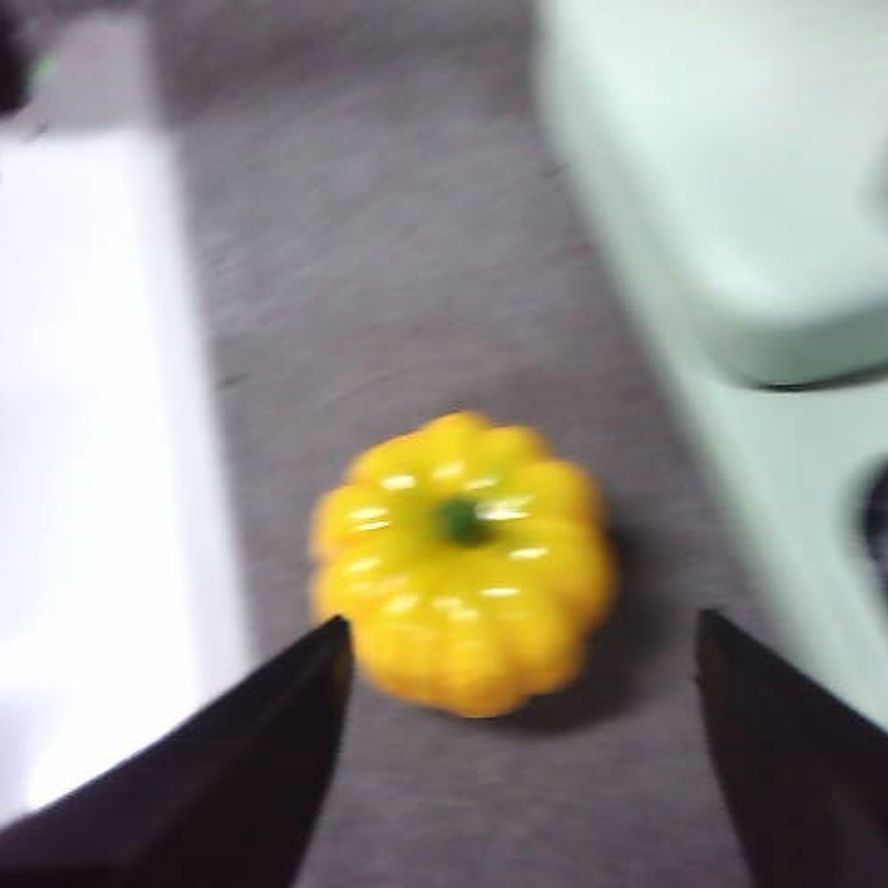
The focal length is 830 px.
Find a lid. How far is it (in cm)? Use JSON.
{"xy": [822, 165], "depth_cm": 21.6}
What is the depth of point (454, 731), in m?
0.239
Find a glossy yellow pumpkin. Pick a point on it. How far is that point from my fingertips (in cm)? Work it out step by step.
Where the fingertips would meet: at (528, 641), depth ≈ 12.3 cm
Glossy yellow pumpkin: at (459, 546), depth ≈ 21.6 cm
Ahead = object depth − fingertip depth = 21.6 − 12.3 = 9.3 cm
Right of the fingertips ≈ -1.7 cm
Down from the fingertips ≈ -0.2 cm
Distance = √(ahead² + right² + down²) = √(9.3² + (-1.7)² + (-0.2)²) = 9.5 cm
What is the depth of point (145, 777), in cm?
7.9
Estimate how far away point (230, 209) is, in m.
0.336
